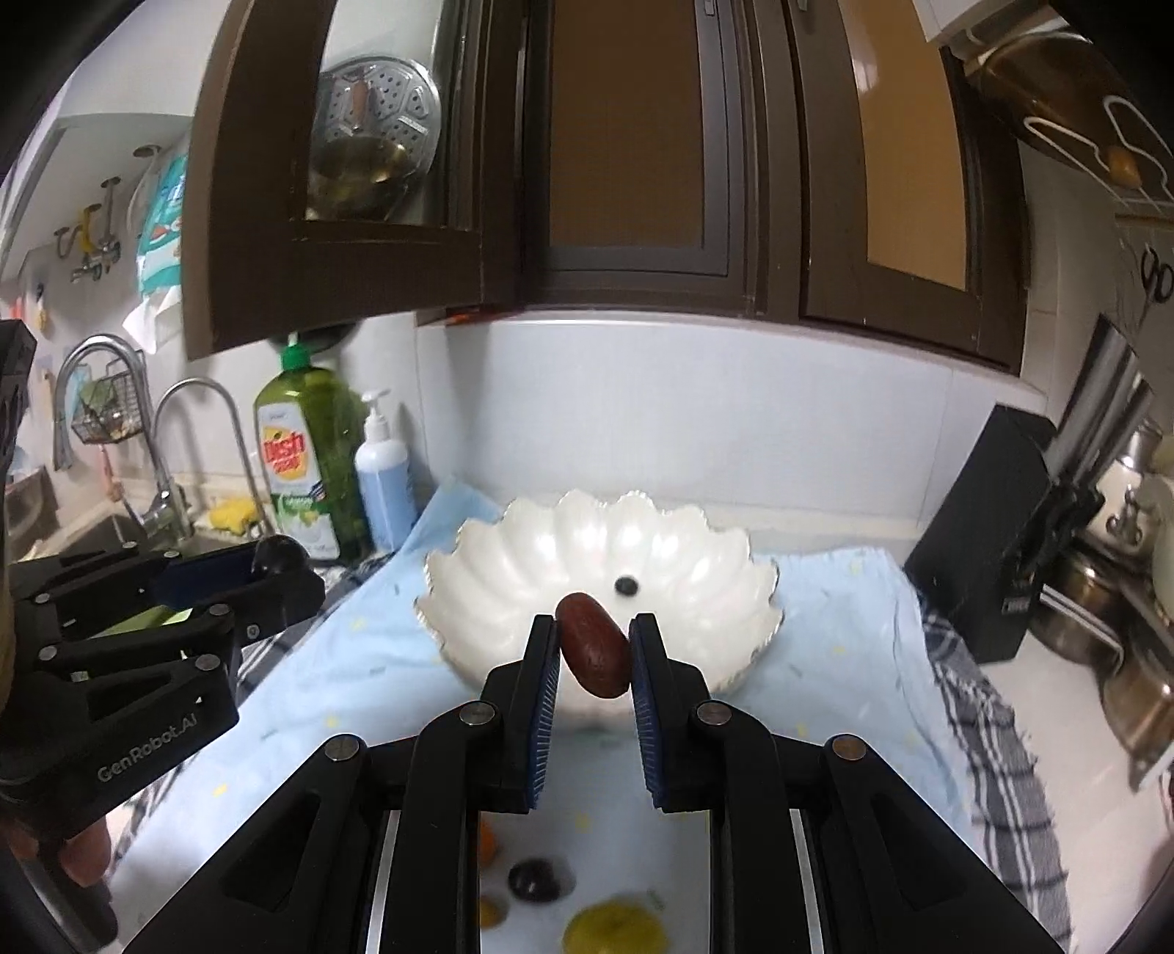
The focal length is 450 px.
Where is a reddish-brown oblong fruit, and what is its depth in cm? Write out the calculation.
Location: (596, 645)
Opposite edges: (566, 664), (619, 628)
Span in the image = sqrt((619 - 566)^2 + (664 - 628)^2) = 64 px
True span: about 1.7 cm
Depth = focal length * true span / span in the image = 450 * 1.7 / 64 = 12.0 cm
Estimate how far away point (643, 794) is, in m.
0.24
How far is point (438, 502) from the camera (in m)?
0.49
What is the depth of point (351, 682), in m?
0.30
